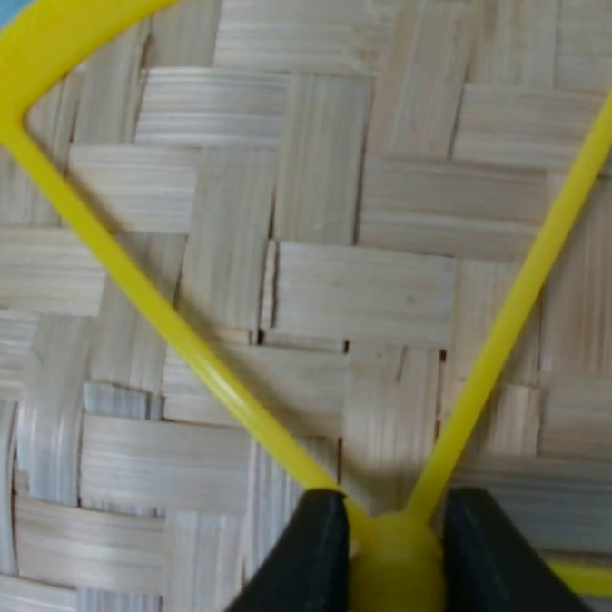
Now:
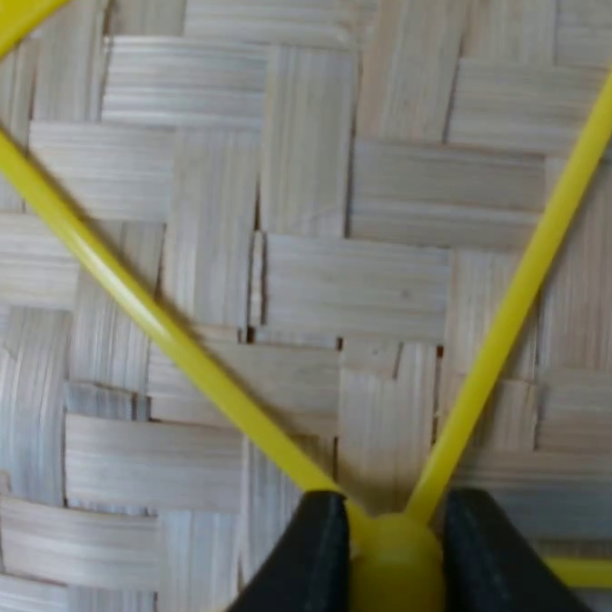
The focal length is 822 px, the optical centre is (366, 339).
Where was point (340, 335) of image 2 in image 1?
moved
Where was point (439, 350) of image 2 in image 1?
moved
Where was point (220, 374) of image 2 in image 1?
moved
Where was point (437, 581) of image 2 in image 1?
on the gripper
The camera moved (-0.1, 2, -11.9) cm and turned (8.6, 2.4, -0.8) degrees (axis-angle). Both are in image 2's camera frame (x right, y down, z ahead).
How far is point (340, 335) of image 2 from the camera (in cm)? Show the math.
In image 1: it moved, so can't triangulate
Depth by eye ≈ 13.0 cm
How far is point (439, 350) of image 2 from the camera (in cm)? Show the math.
In image 1: it moved, so can't triangulate
Depth by eye ≈ 13.0 cm
